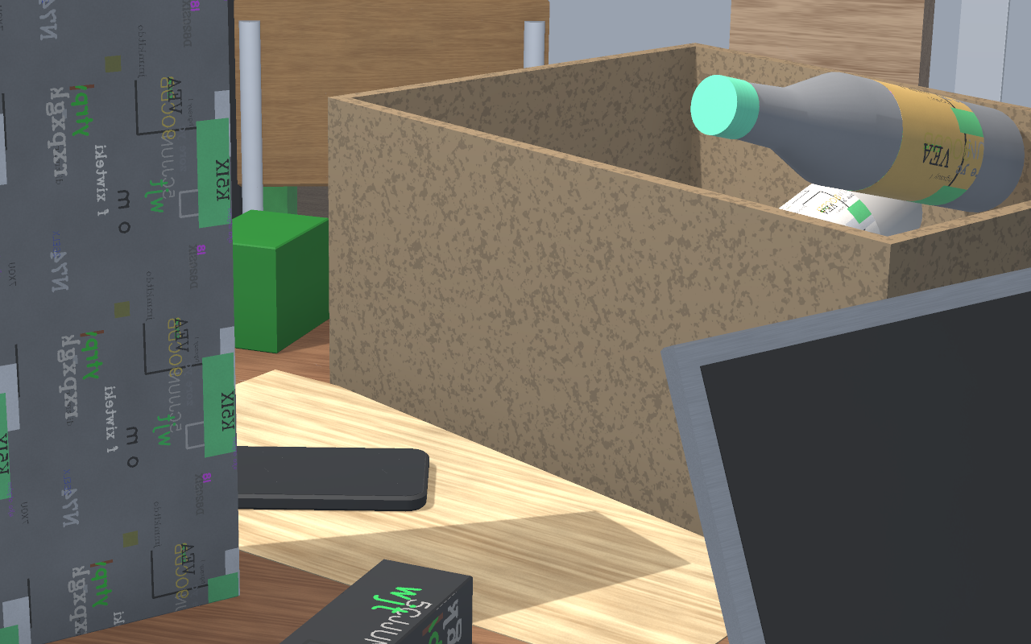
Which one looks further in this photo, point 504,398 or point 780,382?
point 504,398

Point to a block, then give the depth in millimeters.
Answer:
(279, 278), 1307 millimeters

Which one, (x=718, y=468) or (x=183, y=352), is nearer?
(x=718, y=468)

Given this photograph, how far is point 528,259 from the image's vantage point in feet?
3.656

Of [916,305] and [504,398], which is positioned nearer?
[916,305]

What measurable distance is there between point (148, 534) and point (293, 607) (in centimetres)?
7.5

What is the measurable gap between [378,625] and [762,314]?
9.76 inches

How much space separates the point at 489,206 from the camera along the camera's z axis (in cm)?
113.0

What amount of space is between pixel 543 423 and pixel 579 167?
0.470 feet

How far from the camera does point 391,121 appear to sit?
1.178 m

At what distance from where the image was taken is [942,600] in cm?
78.7

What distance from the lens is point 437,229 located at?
3.823 feet

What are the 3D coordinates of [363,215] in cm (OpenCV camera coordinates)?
(-8.5, -6.0, 121.2)

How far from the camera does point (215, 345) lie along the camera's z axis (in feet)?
3.082

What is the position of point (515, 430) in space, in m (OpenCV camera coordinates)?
(0.000, 0.058, 1.148)

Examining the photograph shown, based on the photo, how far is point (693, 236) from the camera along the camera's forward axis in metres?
1.023

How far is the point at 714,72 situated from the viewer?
1390 mm

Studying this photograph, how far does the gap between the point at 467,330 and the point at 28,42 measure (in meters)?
0.368
